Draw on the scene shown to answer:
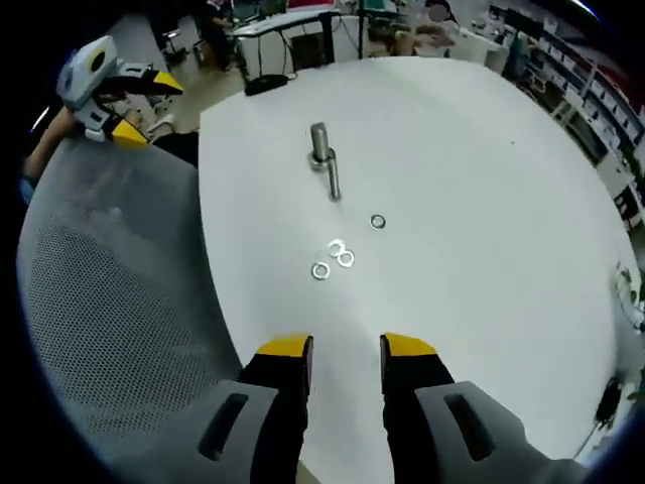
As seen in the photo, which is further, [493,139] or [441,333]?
[493,139]

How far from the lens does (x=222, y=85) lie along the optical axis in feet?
7.208

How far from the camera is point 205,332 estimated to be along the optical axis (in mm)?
200

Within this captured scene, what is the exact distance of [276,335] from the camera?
0.644ft

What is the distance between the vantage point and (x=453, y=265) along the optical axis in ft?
0.715

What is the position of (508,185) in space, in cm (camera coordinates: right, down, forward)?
(28.6, -9.5, 26.4)

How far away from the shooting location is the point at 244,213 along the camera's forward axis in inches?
10.15

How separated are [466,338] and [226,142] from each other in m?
0.474

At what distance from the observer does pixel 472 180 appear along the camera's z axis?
267 millimetres

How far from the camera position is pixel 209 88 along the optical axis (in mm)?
2231

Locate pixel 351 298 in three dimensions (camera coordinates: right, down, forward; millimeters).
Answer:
(13, 58, 210)

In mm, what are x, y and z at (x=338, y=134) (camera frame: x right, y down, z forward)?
(0, -171, 312)

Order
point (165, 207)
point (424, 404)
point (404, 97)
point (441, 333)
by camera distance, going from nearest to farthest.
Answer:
1. point (424, 404)
2. point (441, 333)
3. point (165, 207)
4. point (404, 97)

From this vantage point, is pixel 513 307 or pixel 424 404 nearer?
pixel 424 404

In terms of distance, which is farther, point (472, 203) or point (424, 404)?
point (472, 203)

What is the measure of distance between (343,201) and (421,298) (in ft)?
0.478

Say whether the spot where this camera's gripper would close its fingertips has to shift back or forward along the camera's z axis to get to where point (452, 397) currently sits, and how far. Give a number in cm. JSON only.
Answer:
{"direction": "back", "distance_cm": 8.0}

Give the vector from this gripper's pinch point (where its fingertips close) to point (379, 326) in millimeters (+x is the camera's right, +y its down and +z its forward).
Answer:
(30, 29, 69)

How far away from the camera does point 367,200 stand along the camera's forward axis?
0.257 metres

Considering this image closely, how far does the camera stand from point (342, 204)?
256mm

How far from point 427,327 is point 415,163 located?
0.220 meters

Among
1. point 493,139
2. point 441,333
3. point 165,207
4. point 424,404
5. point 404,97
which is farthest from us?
point 404,97

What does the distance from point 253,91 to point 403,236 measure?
48.7 cm

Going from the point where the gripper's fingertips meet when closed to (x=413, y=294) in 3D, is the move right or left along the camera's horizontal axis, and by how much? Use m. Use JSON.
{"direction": "right", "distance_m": 0.067}

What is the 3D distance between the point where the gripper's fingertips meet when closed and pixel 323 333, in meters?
0.082

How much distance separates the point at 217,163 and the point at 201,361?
30.3cm

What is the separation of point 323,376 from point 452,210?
0.811ft
